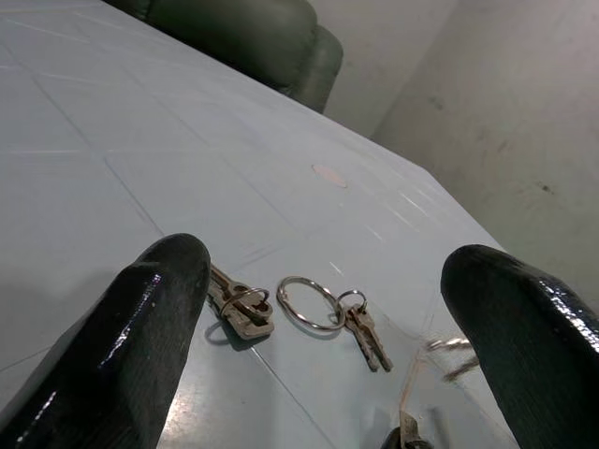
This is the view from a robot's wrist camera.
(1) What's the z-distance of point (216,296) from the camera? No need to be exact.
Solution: about 7 inches
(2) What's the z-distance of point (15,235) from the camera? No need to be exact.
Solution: about 6 inches
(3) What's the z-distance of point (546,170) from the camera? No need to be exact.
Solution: about 38 inches
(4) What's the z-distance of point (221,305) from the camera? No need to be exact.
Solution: about 7 inches
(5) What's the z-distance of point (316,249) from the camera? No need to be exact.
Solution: about 11 inches
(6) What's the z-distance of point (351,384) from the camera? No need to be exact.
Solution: about 7 inches
